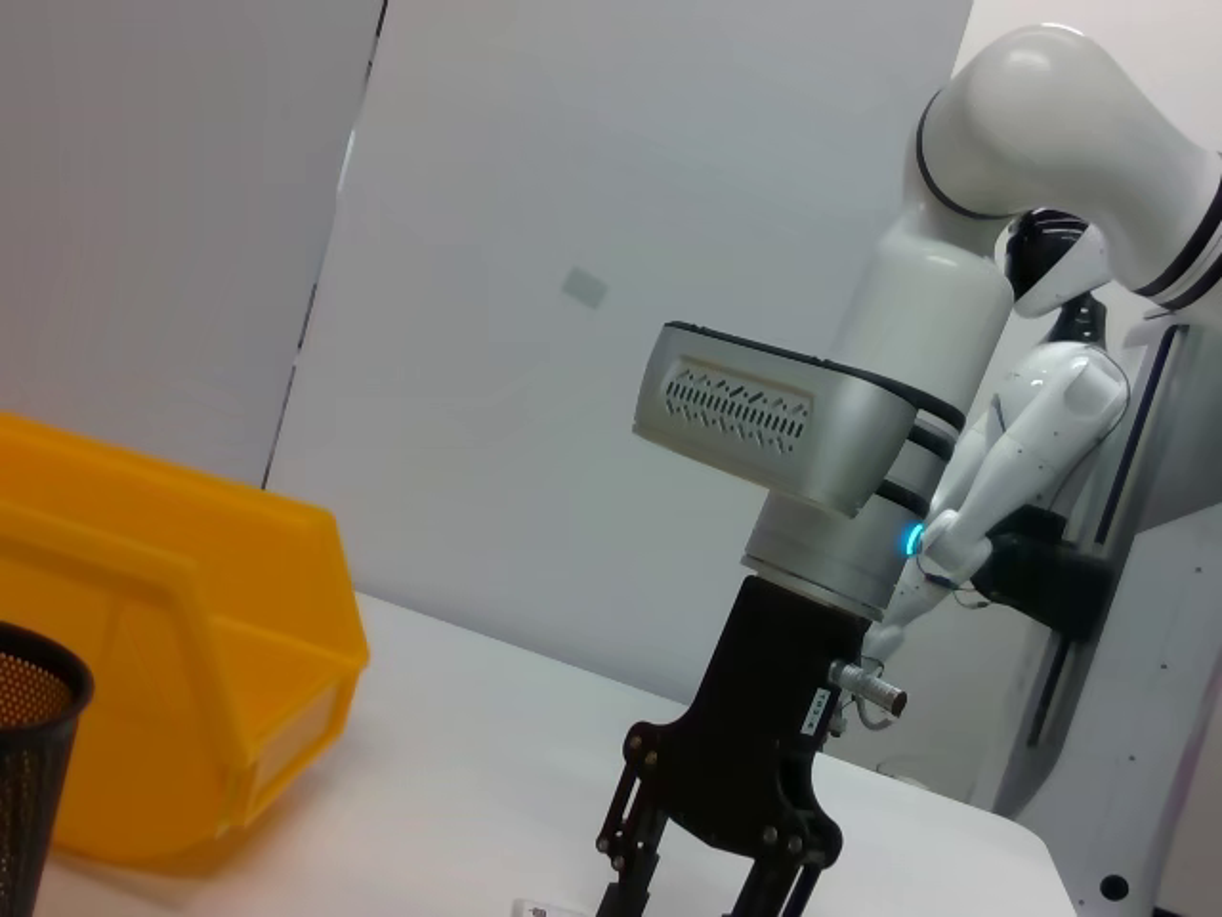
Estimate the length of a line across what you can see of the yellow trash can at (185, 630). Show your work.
Actual span ≈ 18.2 cm
Edge pixels: (185, 469), (185, 874)
Span in the image = 874 - 469 = 405 px
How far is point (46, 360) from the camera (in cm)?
88.2
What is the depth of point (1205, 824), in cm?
248.8
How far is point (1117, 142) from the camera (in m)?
0.452
